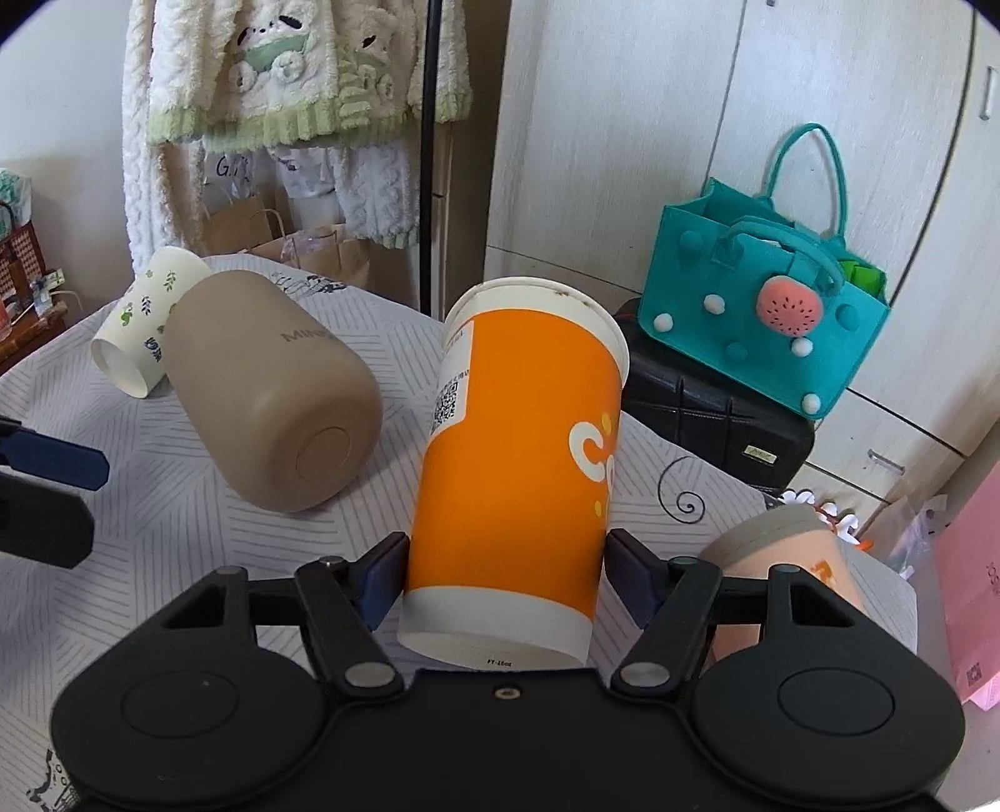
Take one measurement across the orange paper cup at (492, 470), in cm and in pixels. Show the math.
True span: about 6.1 cm
Endpoints: (423, 461), (610, 487)
Span in the image = sqrt((610 - 423)^2 + (487 - 461)^2) = 189 px
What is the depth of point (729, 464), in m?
0.590
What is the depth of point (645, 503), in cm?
21.2
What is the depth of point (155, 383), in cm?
21.6
